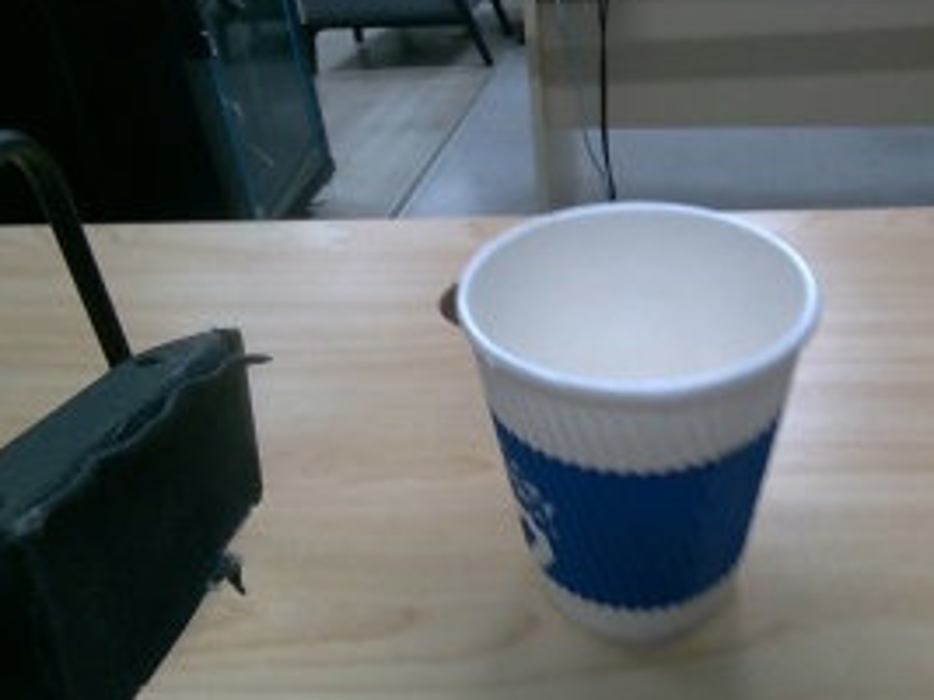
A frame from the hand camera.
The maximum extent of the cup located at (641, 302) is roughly 10 centimetres.
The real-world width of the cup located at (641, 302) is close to 6 centimetres.
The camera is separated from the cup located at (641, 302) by 21 centimetres.
